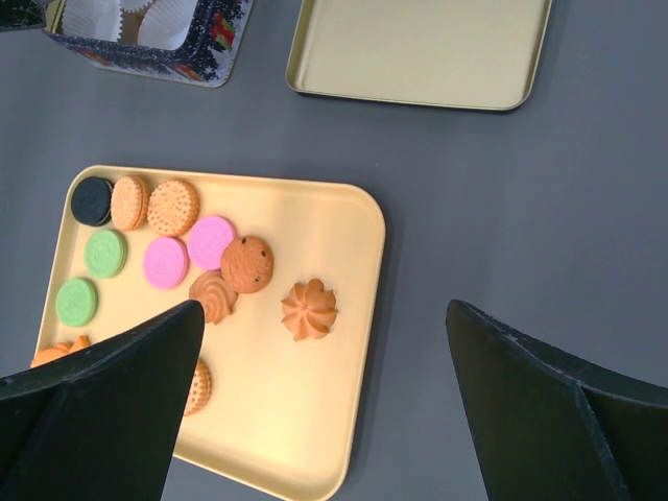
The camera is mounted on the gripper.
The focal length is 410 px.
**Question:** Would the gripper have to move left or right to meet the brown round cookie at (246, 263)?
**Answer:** I'm going with left.

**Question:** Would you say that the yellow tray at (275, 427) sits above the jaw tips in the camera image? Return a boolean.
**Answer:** False.

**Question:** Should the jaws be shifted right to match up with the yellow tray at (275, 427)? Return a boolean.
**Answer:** False

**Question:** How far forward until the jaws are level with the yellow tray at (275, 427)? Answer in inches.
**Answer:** 0.5 inches in the pointing direction.

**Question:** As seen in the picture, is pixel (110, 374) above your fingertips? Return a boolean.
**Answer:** False.

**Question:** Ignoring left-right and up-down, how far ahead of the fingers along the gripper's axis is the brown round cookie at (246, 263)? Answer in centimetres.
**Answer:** About 11.1 centimetres, forward only.

